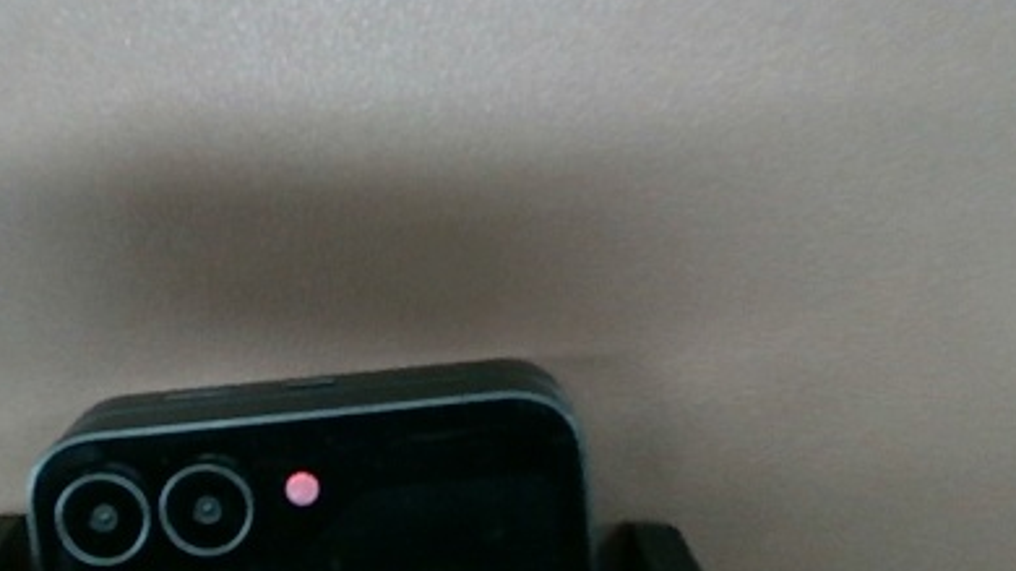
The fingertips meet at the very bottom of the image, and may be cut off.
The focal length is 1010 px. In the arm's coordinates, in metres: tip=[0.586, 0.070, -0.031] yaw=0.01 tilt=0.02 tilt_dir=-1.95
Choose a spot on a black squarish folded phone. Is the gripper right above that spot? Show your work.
Black squarish folded phone: at (311, 507)
Going straight down, the gripper lands at: (330, 547)
Error right in the image ≈ 0.001 m
Error up in the image ≈ 0.025 m
Image right, in the arm's axes = (cos(yaw), sin(yaw)) = (cos(0.01), sin(0.01)) = (1.000, 0.010)
Image up, in the arm's axes = (-sin(yaw), cos(yaw)) = (-0.010, 1.000)
Move = error right × image right + error up × image up = 0.001 × (1.000, 0.010) + 0.025 × (-0.010, 1.000) = (0.001, 0.025) m
Target = tip + move = (0.586, 0.070) + (0.001, 0.025) = (0.587, 0.095) m
Length of the move = √(0.001² + 0.025²) = 0.025 m
Lined up (within 0.02 m)? 0.025 ≥ 0.02, so no
